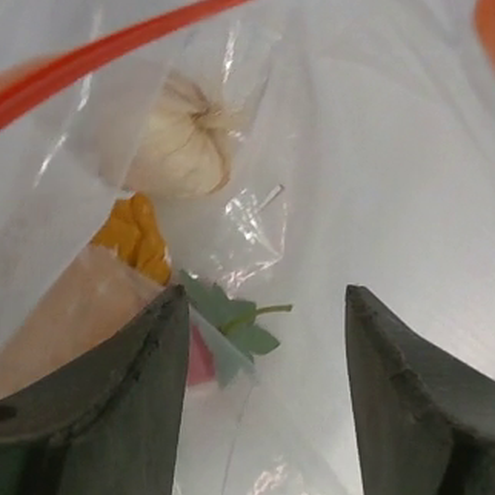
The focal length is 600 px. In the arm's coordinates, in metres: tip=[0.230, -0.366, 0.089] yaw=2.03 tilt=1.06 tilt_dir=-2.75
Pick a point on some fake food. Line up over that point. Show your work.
Fake food: at (176, 139)
Where the gripper would land: (244, 314)
Error right in the picture ≈ -0.026 m
Error up in the picture ≈ 0.061 m
Picture right, in the arm's axes = (cos(yaw), sin(yaw)) = (cos(2.03), sin(2.03)) = (-0.443, 0.896)
Picture up, in the arm's axes = (-sin(yaw), cos(yaw)) = (-0.896, -0.443)
Move = error right × picture right + error up × picture up = -0.026 × (-0.443, 0.896) + 0.061 × (-0.896, -0.443) = (-0.043, -0.050) m
Goal = tip + move = (0.230, -0.366) + (-0.043, -0.050) = (0.187, -0.416) m
Distance to move = √((-0.043)² + (-0.050)²) = 0.066 m
Lined up before the move (within 0.02 m)? 0.066 ≥ 0.02, so no
